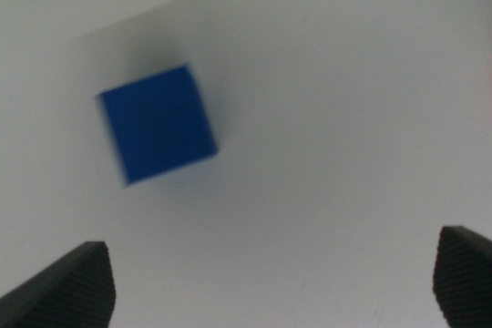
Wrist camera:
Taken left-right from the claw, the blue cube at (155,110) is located 2.2 in to the left.
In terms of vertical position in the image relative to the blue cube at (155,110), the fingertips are further down.
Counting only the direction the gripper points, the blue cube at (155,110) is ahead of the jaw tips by 4.3 in.
